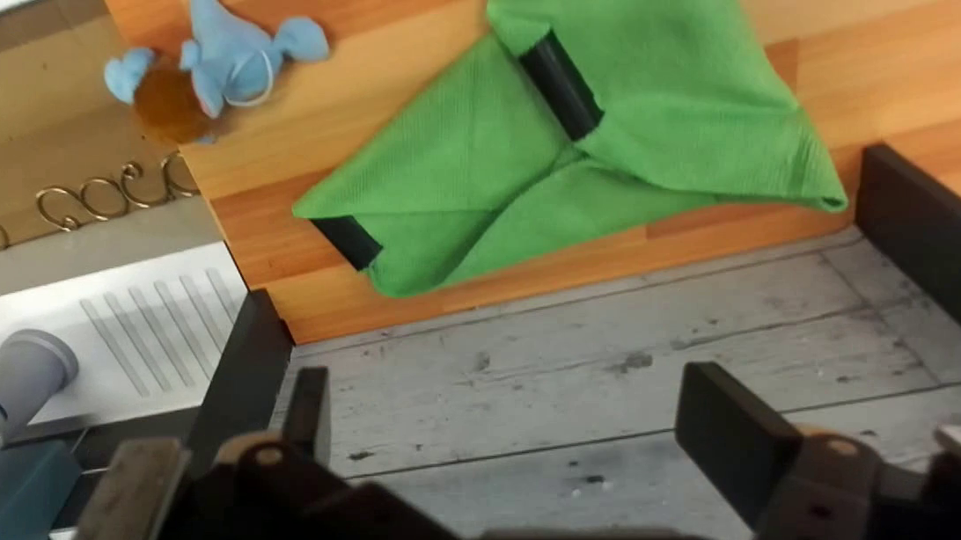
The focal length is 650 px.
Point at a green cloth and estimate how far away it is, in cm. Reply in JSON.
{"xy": [470, 187], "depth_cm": 34.8}
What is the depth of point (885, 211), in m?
0.324
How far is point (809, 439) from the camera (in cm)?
12.2
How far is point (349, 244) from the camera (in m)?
0.382
